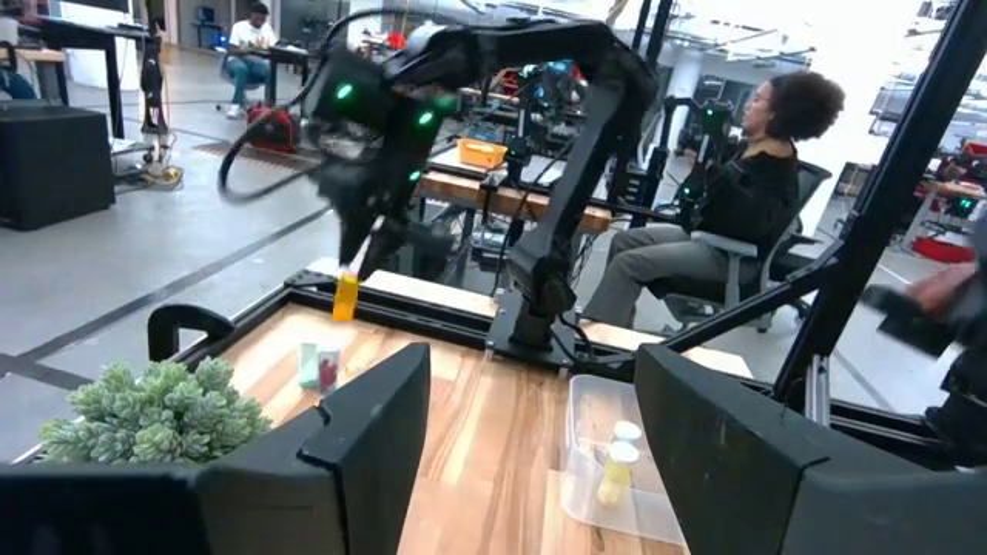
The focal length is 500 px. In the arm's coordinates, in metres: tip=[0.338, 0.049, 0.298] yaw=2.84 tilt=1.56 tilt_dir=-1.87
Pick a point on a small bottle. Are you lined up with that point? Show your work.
Small bottle: at (622, 452)
Where the gripper would land if lowered vertically: below the picture
Gap right in the picture ~ 0.147 m
Gap up in the picture ~ 0.280 m
Picture right, in the arm's axes = (cos(yaw), sin(yaw)) = (cos(2.84), sin(2.84)) = (-0.955, 0.297)
Picture up, in the arm's axes = (-sin(yaw), cos(yaw)) = (-0.297, -0.955)
Move = gap right * picture right + gap up * picture up = 0.147 * (-0.955, 0.297) + 0.280 * (-0.297, -0.955) = (-0.224, -0.224) m
New position = tip + move = (0.338, 0.049) + (-0.224, -0.224) = (0.114, -0.175) m
Distance to move = sqrt((-0.224)**2 + (-0.224)**2) = 0.317 m
Lined up (within 0.02 m)? 0.317 >= 0.02, so no
